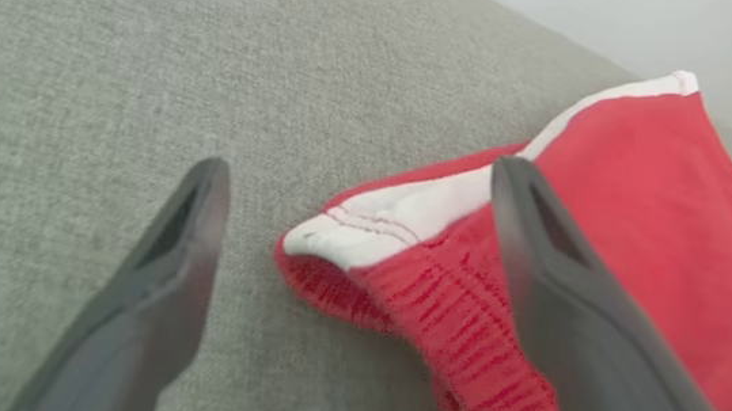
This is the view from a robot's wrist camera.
From where this photo was taken, how far away is point (135,392)? -> Somewhere near 7.4 cm.
Is point (591,280) more remote from the camera than point (558,38)? Reply YES or NO. -> NO
From the camera's point of view, which is nearer: point (440,284) or point (93,381)? -> Closer: point (93,381)
